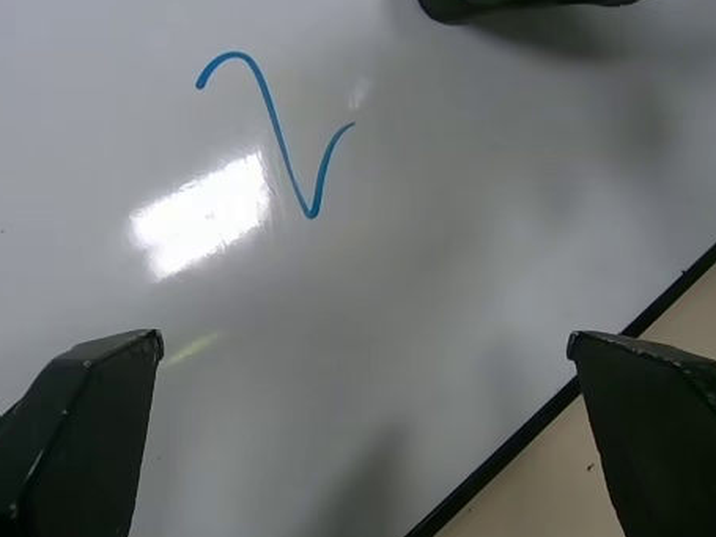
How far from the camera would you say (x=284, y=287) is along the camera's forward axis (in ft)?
0.465

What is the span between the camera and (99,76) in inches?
5.24

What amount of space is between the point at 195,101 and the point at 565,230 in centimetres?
10.6

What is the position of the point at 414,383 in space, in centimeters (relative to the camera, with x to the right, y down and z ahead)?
(1.4, 2.8, 15.0)

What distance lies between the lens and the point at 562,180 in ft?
0.602

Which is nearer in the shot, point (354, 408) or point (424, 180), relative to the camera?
point (354, 408)

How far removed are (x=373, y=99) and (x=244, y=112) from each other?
1.38 inches

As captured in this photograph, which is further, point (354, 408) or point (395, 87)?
point (395, 87)

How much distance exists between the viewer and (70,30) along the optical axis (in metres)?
0.132

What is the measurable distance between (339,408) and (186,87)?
3.20 inches

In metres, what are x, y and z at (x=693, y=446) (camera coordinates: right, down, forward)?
(0.039, 0.021, 0.074)

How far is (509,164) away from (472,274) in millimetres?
35

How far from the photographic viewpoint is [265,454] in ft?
0.431

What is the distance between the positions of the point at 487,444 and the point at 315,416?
4.6 cm

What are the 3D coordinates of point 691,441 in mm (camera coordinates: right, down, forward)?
(39, 21, 75)

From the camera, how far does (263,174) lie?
0.477 feet

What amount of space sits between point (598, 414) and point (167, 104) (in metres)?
0.108

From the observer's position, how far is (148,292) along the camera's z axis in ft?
0.420

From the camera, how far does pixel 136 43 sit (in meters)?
0.138

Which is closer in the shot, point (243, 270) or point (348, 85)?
point (243, 270)

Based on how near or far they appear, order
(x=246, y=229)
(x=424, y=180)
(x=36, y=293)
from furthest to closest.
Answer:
1. (x=424, y=180)
2. (x=246, y=229)
3. (x=36, y=293)

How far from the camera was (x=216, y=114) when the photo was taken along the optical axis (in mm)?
143

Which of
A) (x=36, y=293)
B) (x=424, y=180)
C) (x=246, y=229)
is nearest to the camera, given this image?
(x=36, y=293)
